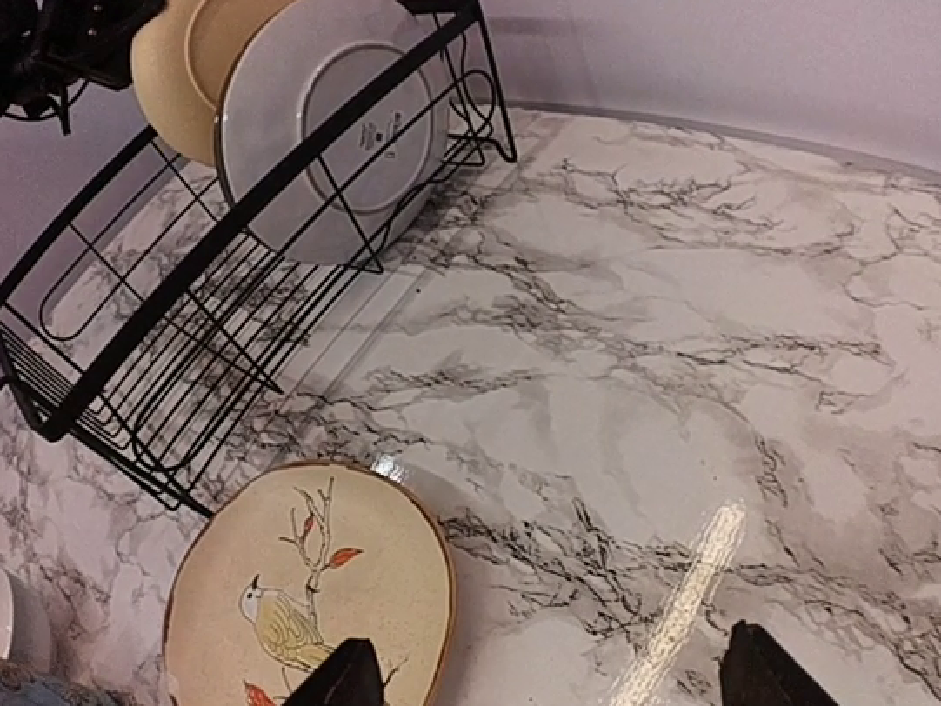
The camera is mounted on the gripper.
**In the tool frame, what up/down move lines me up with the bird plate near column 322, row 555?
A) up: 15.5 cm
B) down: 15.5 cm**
B) down: 15.5 cm

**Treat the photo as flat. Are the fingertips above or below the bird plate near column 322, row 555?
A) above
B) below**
B) below

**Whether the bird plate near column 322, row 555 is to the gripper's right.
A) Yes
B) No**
B) No

